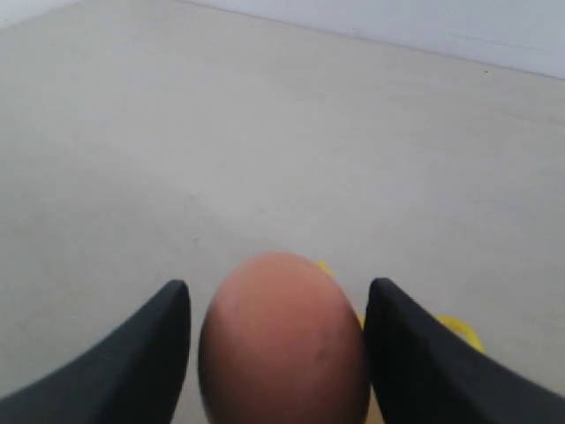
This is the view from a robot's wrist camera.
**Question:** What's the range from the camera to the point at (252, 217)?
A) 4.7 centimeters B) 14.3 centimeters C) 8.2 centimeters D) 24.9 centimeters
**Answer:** D) 24.9 centimeters

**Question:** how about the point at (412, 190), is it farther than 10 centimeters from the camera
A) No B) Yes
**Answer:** B) Yes

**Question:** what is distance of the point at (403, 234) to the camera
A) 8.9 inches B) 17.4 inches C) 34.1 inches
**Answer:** A) 8.9 inches

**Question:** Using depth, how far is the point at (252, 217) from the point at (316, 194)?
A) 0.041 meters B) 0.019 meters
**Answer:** A) 0.041 meters

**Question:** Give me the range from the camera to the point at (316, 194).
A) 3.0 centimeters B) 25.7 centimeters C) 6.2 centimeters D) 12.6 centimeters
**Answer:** B) 25.7 centimeters

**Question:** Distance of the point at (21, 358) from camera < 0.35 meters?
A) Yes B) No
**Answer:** A) Yes

